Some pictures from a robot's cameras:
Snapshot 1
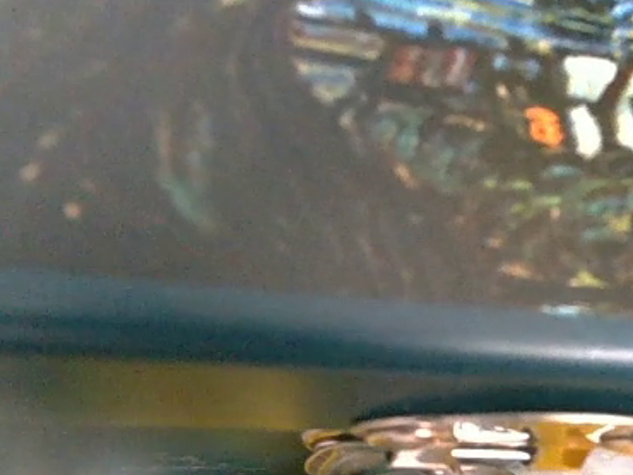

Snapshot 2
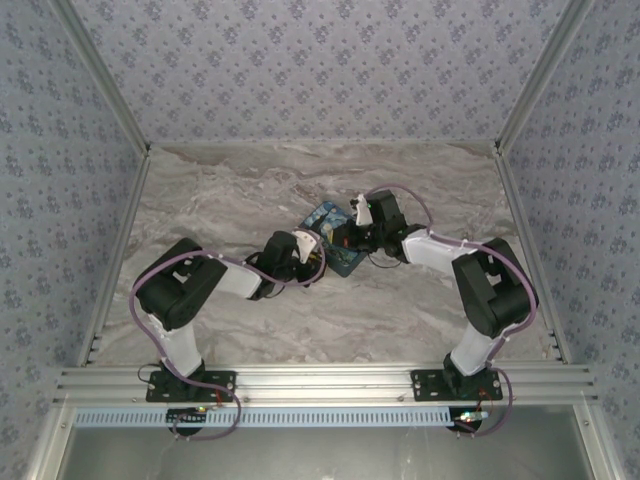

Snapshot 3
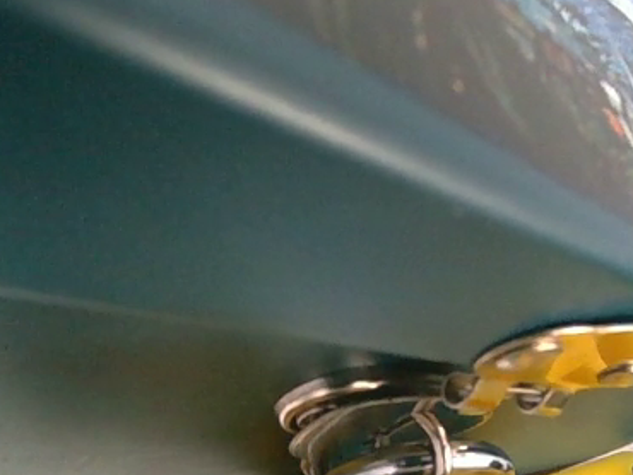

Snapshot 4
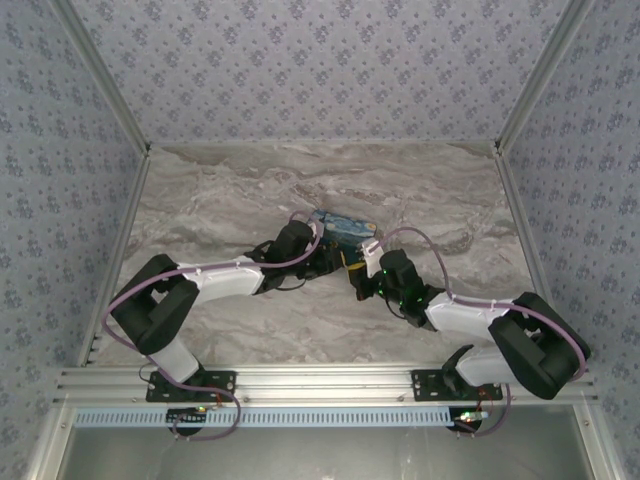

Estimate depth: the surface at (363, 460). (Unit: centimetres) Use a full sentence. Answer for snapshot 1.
The surface at (363, 460) appears at a camera distance of 7.5 centimeters.

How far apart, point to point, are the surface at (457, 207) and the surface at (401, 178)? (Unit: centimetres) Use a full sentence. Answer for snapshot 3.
Going straight from the surface at (457, 207) to the surface at (401, 178) covers 0.5 centimeters.

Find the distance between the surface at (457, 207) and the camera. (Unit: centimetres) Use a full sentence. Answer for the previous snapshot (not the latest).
Seen from the camera, the surface at (457, 207) lies at a depth of 3.9 centimeters.

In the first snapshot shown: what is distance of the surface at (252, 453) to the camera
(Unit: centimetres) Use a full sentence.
In camera coordinates, the surface at (252, 453) has a depth of 7.6 centimeters.

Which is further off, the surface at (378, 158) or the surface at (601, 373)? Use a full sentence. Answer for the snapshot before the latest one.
Of the surface at (378, 158) and the surface at (601, 373), the camera is farther from the surface at (601, 373).

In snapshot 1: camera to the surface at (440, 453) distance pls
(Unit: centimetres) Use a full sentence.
The estimated depth of the surface at (440, 453) from the camera is 7.1 centimeters.

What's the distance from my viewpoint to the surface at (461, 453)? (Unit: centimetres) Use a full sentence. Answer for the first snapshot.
The distance from the camera to the surface at (461, 453) is 7.1 centimeters.

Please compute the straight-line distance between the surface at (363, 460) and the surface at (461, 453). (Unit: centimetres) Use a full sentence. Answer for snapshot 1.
From the surface at (363, 460) to the surface at (461, 453) it is 1.1 centimeters.

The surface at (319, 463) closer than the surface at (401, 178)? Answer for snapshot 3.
no

